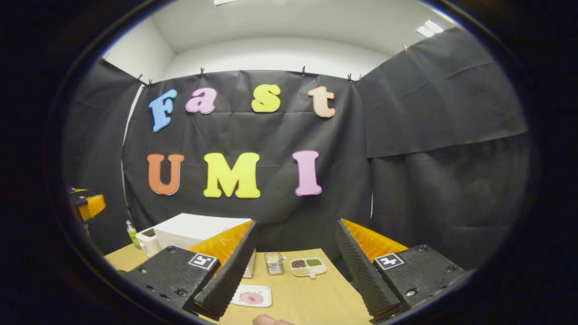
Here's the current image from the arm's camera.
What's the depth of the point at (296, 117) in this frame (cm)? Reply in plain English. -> From the lens, the point at (296, 117) is about 95.4 centimeters away.
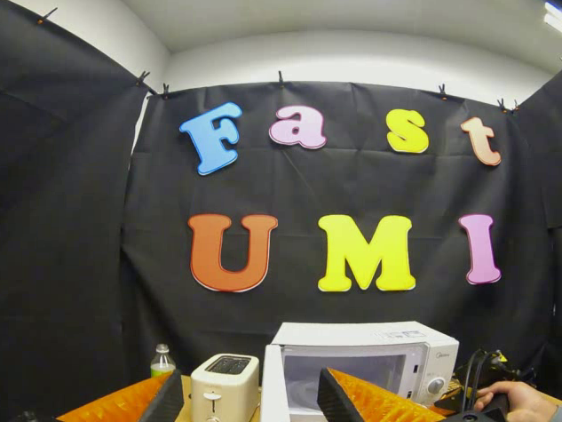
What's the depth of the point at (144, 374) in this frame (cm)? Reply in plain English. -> From the lens, the point at (144, 374) is about 81.3 centimeters away.
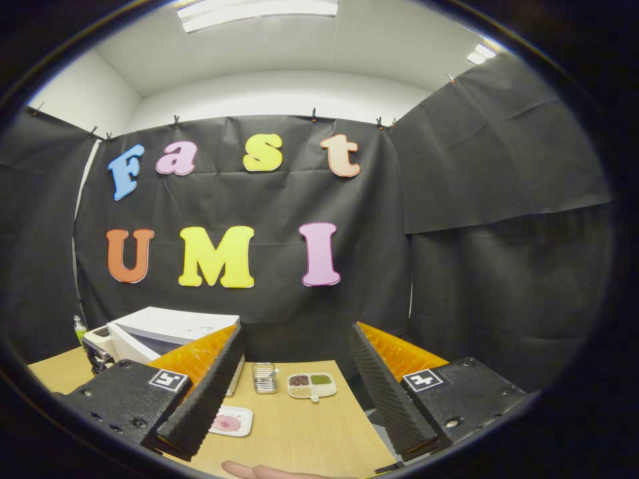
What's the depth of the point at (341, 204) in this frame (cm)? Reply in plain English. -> From the lens, the point at (341, 204) is about 96.0 centimeters away.
